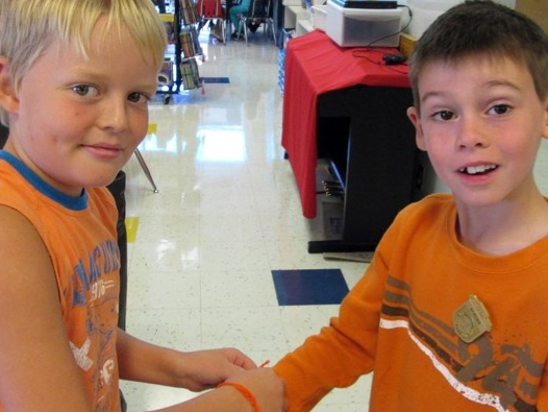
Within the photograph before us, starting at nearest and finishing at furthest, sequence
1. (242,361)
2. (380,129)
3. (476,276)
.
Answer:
(476,276) < (242,361) < (380,129)

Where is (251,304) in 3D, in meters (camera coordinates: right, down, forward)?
(-0.09, 0.41, 2.61)

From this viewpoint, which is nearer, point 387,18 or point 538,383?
point 538,383

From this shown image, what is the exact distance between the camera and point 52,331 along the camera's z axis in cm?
73

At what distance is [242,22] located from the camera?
1029 centimetres

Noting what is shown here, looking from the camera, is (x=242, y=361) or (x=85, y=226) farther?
(x=242, y=361)

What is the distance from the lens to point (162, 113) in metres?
5.69

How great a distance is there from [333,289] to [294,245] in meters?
0.47

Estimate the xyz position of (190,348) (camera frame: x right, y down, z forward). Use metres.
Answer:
(-0.31, 0.53, 2.28)

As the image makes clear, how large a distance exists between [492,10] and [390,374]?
1.95ft

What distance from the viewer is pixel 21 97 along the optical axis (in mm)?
785

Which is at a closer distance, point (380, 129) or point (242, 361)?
point (242, 361)

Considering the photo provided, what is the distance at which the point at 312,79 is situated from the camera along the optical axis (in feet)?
10.3

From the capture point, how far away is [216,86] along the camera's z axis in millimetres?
6810

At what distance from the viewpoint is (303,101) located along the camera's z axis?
328 cm

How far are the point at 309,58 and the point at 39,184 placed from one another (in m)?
2.99

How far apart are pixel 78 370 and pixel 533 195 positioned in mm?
657

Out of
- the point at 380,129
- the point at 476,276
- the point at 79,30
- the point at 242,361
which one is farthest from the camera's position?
the point at 380,129

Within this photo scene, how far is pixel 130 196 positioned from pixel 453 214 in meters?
2.99

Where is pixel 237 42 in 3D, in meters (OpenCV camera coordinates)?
(-0.60, -2.65, 10.06)

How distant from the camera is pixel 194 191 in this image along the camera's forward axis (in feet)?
12.7

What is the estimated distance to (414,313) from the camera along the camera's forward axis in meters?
0.99

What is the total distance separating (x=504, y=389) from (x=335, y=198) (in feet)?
9.62
